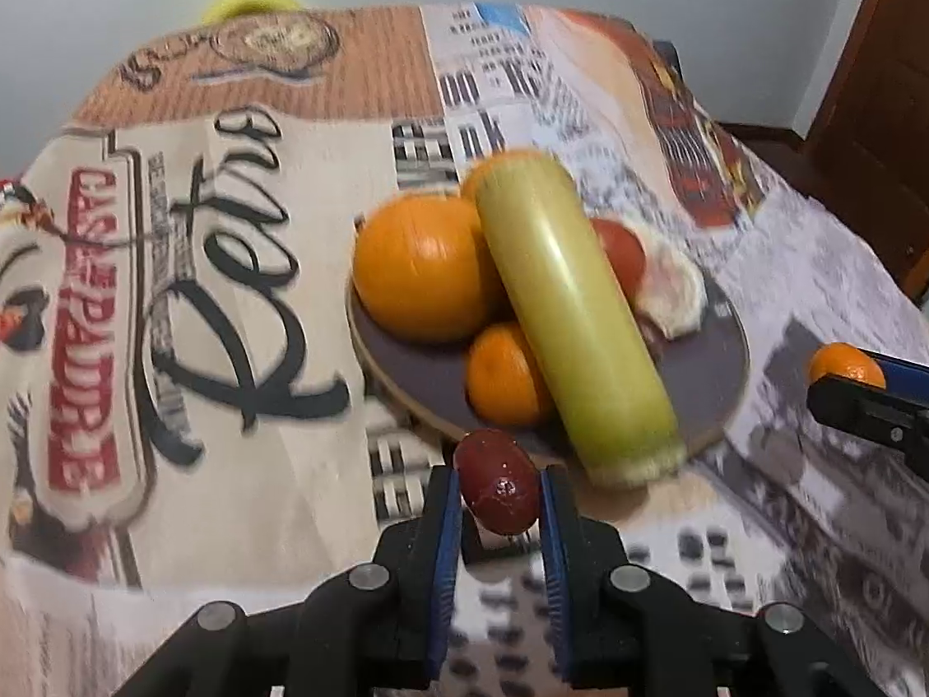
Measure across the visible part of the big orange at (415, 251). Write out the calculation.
Actual span: about 6.4 cm
Opposite edges: (397, 196), (447, 342)
Span in the image = sqrt((447 - 397)^2 + (342 - 196)^2) = 154 px
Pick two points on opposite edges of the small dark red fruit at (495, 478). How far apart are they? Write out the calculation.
Actual span: about 2.7 cm
Opposite edges: (467, 435), (529, 528)
Span in the image = sqrt((529 - 467)^2 + (528 - 435)^2) = 112 px
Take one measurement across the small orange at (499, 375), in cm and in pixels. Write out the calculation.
Actual span: about 3.8 cm
Opposite edges: (481, 332), (522, 428)
Span in the image = sqrt((522 - 481)^2 + (428 - 332)^2) = 104 px
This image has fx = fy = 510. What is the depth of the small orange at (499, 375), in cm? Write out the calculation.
Distance = focal length * actual span / span in the image = 510 * 3.8 / 104 = 18.6 cm
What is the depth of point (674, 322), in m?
0.240
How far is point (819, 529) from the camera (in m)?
0.192
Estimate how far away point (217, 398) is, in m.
0.189
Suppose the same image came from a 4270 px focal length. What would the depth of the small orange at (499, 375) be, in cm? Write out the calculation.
Distance = focal length * actual span / span in the image = 4270 * 3.8 / 104 = 156.0 cm
